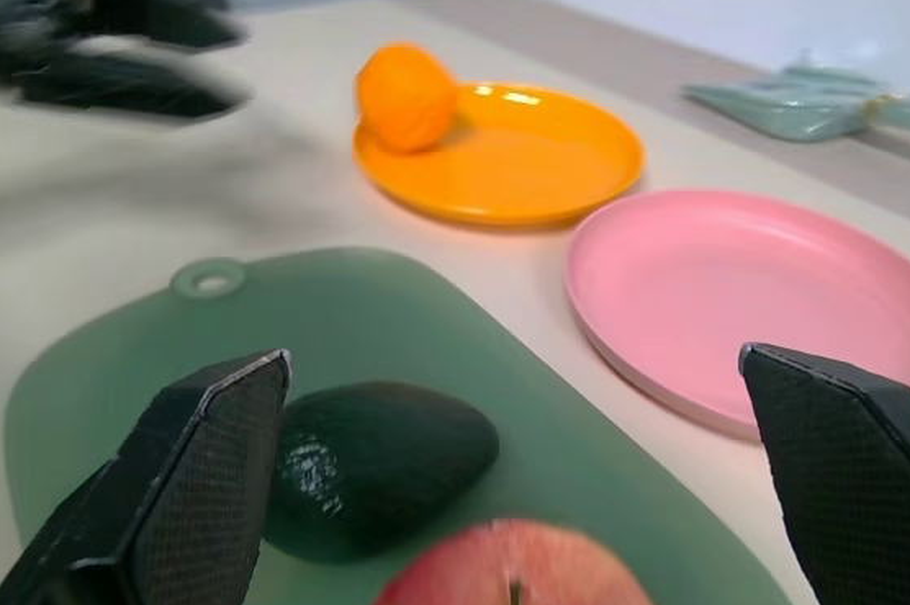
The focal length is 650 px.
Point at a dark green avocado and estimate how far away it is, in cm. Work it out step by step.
Position in the image: (378, 457)
Edges: (371, 555), (399, 384)
Size in the image = √((399 - 371)² + (555 - 384)²) = 173 px
Physical size ≈ 5.6 cm
Distance from the camera = focal length × physical size / size in the image = 650 × 5.6 / 173 = 21.0 cm
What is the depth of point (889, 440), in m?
0.068
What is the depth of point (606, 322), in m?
0.308
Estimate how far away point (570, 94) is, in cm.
54.5
